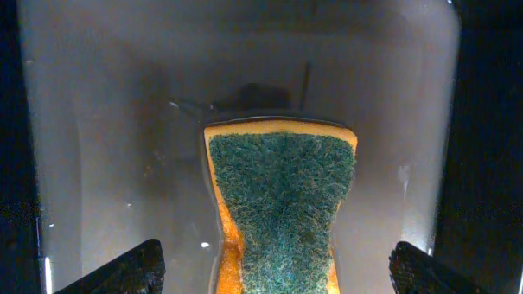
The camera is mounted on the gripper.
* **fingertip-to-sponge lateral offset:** 2 mm to the right.
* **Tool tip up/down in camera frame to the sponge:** Up.
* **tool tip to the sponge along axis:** 15 mm.
